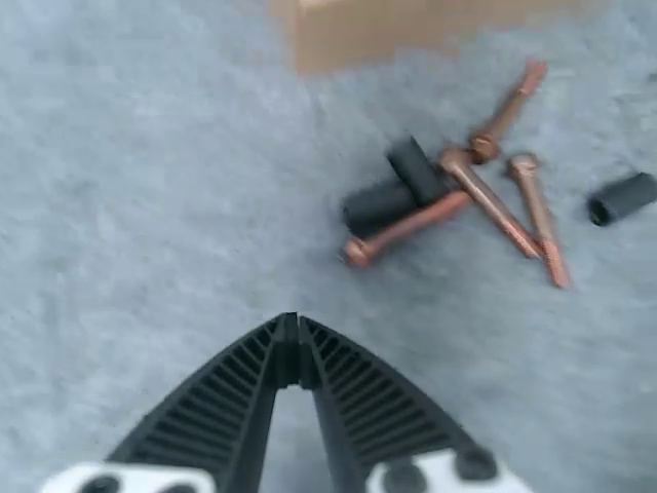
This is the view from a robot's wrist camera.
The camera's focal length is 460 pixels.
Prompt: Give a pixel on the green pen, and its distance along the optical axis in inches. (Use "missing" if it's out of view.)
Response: missing

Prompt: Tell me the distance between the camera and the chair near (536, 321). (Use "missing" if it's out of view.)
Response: missing

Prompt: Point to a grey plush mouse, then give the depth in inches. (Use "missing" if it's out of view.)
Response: missing

